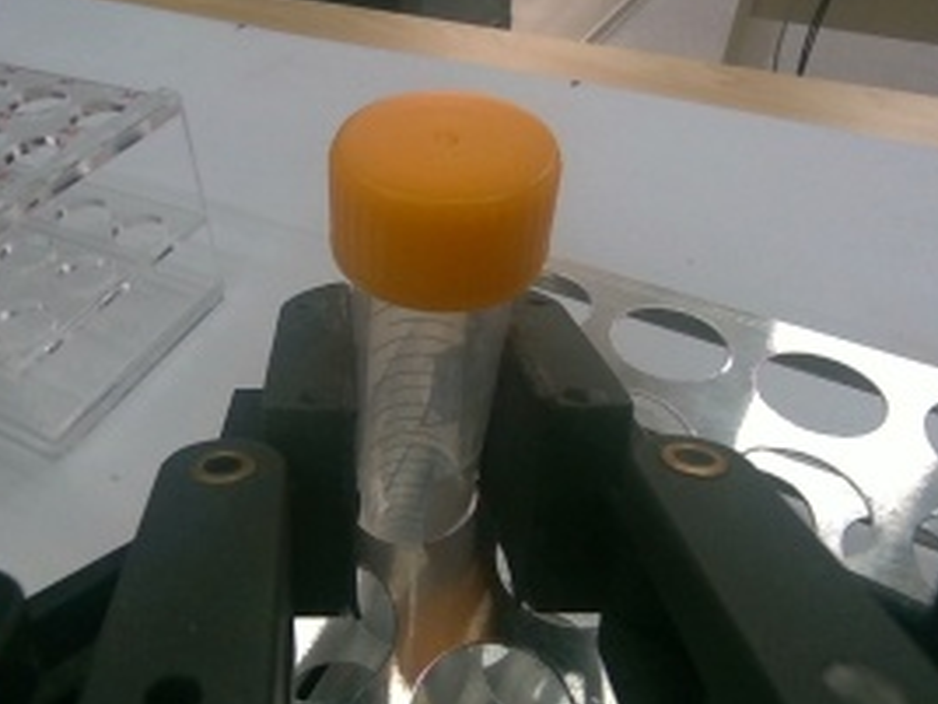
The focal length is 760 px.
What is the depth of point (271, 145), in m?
0.337
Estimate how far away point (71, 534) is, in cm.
19.4
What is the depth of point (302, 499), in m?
0.078
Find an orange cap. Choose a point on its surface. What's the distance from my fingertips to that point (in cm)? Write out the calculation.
Where the fingertips would meet: at (420, 401), depth ≈ 11.2 cm
Orange cap: at (446, 159), depth ≈ 5.8 cm
Ahead = object depth − fingertip depth = 5.8 − 11.2 = -5.4 cm
Right of the fingertips ≈ -0.2 cm
Down from the fingertips ≈ -2.2 cm
Total distance = √(ahead² + right² + down²) = √((-5.4)² + (-0.2)² + (-2.2)²) = 5.8 cm
